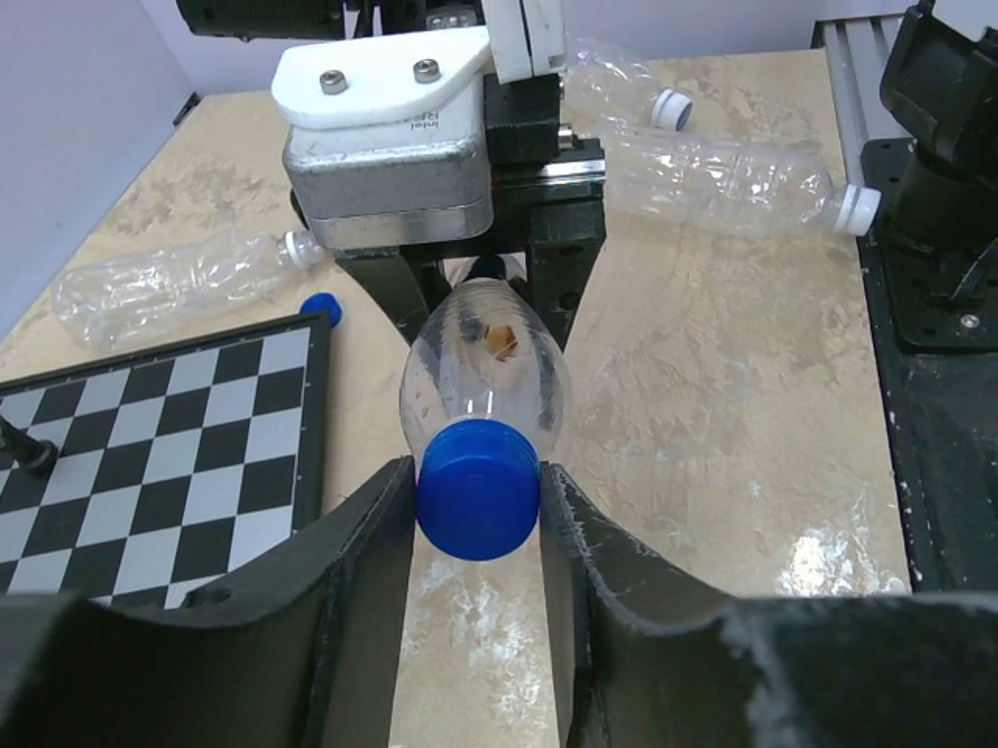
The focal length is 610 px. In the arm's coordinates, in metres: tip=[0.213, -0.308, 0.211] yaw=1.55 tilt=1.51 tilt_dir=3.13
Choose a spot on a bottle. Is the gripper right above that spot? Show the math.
Bottle: at (487, 388)
Going straight down, the gripper lands at: (475, 479)
Gap right in the image ≈ 0.002 m
Gap up in the image ≈ 0.028 m
Image right, in the arm's axes = (cos(yaw), sin(yaw)) = (cos(1.55), sin(1.55)) = (0.021, 1.000)
Image up, in the arm's axes = (-sin(yaw), cos(yaw)) = (-1.000, 0.021)
Move = gap right × image right + gap up × image up = 0.002 × (0.021, 1.000) + 0.028 × (-1.000, 0.021) = (-0.028, 0.003) m
New position = tip + move = (0.213, -0.308) + (-0.028, 0.003) = (0.185, -0.305) m
Distance to move = √((-0.028)² + 0.003²) = 0.028 m
Lined up (within 0.02 m)? 0.028 ≥ 0.02, so no
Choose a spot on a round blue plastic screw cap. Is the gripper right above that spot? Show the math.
Round blue plastic screw cap: at (320, 303)
Going straight down, the gripper lands at: (475, 479)
Gap right in the image ≈ -0.174 m
Gap up in the image ≈ 0.261 m
Image right, in the arm's axes = (cos(yaw), sin(yaw)) = (cos(1.55), sin(1.55)) = (0.021, 1.000)
Image up, in the arm's axes = (-sin(yaw), cos(yaw)) = (-1.000, 0.021)
Move = gap right × image right + gap up × image up = -0.174 × (0.021, 1.000) + 0.261 × (-1.000, 0.021) = (-0.265, -0.169) m
New position = tip + move = (0.213, -0.308) + (-0.265, -0.169) = (-0.052, -0.477) m
Distance to move = √((-0.265)² + (-0.169)²) = 0.314 m
Lined up (within 0.02 m)? 0.314 ≥ 0.02, so no
